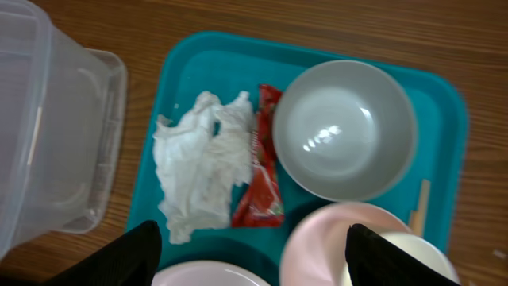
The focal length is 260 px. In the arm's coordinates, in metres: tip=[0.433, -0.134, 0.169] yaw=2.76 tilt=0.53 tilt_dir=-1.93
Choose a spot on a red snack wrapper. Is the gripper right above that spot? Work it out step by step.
Red snack wrapper: at (263, 162)
Going straight down, the gripper lands at: (255, 191)
Gap right in the image ~ 0.008 m
Gap up in the image ~ 0.027 m
Image right, in the arm's axes = (cos(yaw), sin(yaw)) = (cos(2.76), sin(2.76)) = (-0.928, 0.372)
Image up, in the arm's axes = (-sin(yaw), cos(yaw)) = (-0.372, -0.928)
Move = gap right * image right + gap up * image up = 0.008 * (-0.928, 0.372) + 0.027 * (-0.372, -0.928) = (-0.017, -0.022) m
Target = tip + move = (0.433, -0.134) + (-0.017, -0.022) = (0.416, -0.156) m
Length of the move = sqrt((-0.017)**2 + (-0.022)**2) = 0.028 m
Lined up (within 0.02 m)? 0.028 >= 0.02, so no
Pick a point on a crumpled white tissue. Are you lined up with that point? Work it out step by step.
Crumpled white tissue: at (198, 162)
Going straight down, the gripper lands at: (255, 191)
Gap right in the image ~ -0.050 m
Gap up in the image ~ 0.026 m
Image right, in the arm's axes = (cos(yaw), sin(yaw)) = (cos(2.76), sin(2.76)) = (-0.928, 0.372)
Image up, in the arm's axes = (-sin(yaw), cos(yaw)) = (-0.372, -0.928)
Move = gap right * image right + gap up * image up = -0.050 * (-0.928, 0.372) + 0.026 * (-0.372, -0.928) = (0.037, -0.043) m
Target = tip + move = (0.433, -0.134) + (0.037, -0.043) = (0.470, -0.177) m
Length of the move = sqrt(0.037**2 + (-0.043)**2) = 0.057 m
Lined up (within 0.02 m)? 0.057 >= 0.02, so no
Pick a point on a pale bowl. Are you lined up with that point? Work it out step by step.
Pale bowl: at (342, 130)
Going straight down, the gripper lands at: (255, 191)
Gap right in the image ~ 0.087 m
Gap up in the image ~ 0.060 m
Image right, in the arm's axes = (cos(yaw), sin(yaw)) = (cos(2.76), sin(2.76)) = (-0.928, 0.372)
Image up, in the arm's axes = (-sin(yaw), cos(yaw)) = (-0.372, -0.928)
Move = gap right * image right + gap up * image up = 0.087 * (-0.928, 0.372) + 0.060 * (-0.372, -0.928) = (-0.103, -0.023) m
Target = tip + move = (0.433, -0.134) + (-0.103, -0.023) = (0.330, -0.157) m
Length of the move = sqrt((-0.103)**2 + (-0.023)**2) = 0.106 m
Lined up (within 0.02 m)? 0.106 >= 0.02, so no
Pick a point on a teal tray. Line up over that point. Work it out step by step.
Teal tray: at (198, 55)
Going straight down, the gripper lands at: (255, 191)
Gap right in the image ~ -0.061 m
Gap up in the image ~ 0.139 m
Image right, in the arm's axes = (cos(yaw), sin(yaw)) = (cos(2.76), sin(2.76)) = (-0.928, 0.372)
Image up, in the arm's axes = (-sin(yaw), cos(yaw)) = (-0.372, -0.928)
Move = gap right * image right + gap up * image up = -0.061 * (-0.928, 0.372) + 0.139 * (-0.372, -0.928) = (0.005, -0.152) m
Target = tip + move = (0.433, -0.134) + (0.005, -0.152) = (0.438, -0.286) m
Length of the move = sqrt(0.005**2 + (-0.152)**2) = 0.152 m
Already lined up (within 0.02 m)? 0.152 >= 0.02, so no
